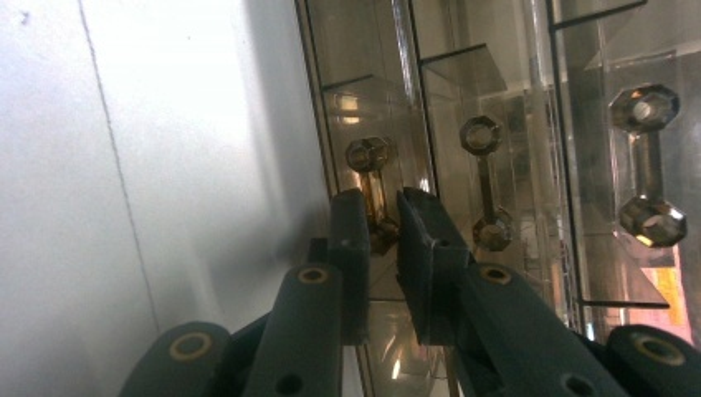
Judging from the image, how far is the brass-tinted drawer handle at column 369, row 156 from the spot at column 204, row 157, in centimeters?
Estimated: 4.7cm.
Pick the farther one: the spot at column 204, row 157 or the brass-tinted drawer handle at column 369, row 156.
The brass-tinted drawer handle at column 369, row 156 is further away.
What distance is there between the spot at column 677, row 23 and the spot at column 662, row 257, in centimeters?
That's roughly 5.1cm.
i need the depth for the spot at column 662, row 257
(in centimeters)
8.3cm or so.
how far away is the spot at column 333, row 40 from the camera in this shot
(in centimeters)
Around 11.0cm.
